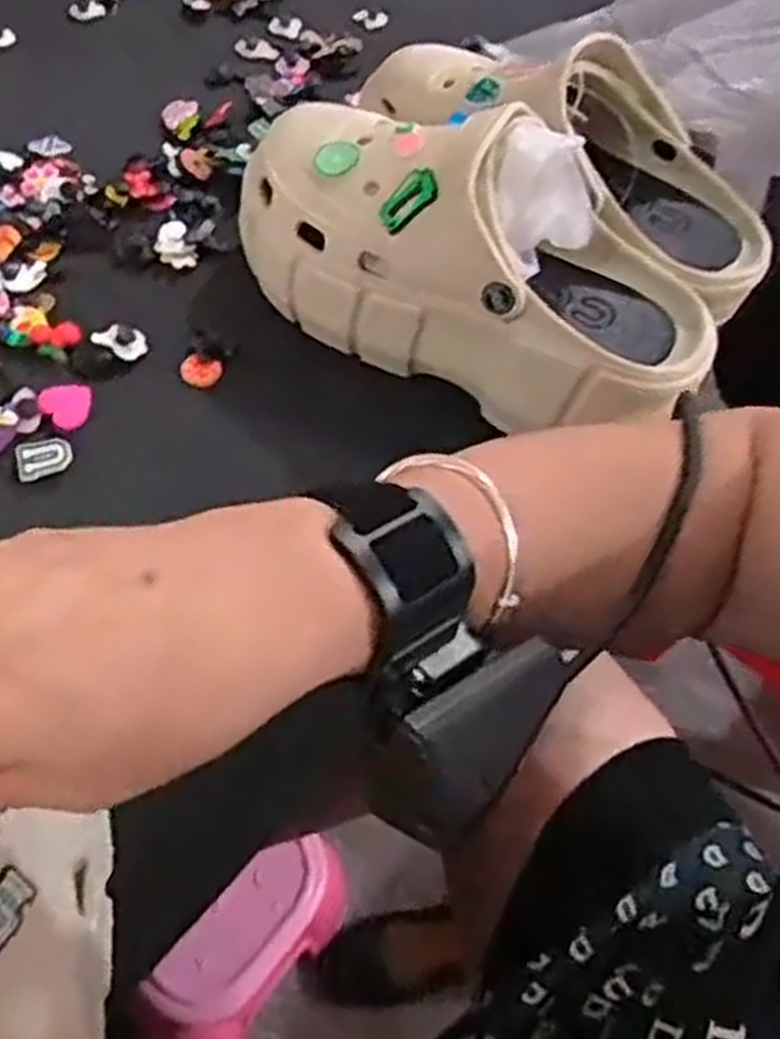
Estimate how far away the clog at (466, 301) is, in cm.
51.0
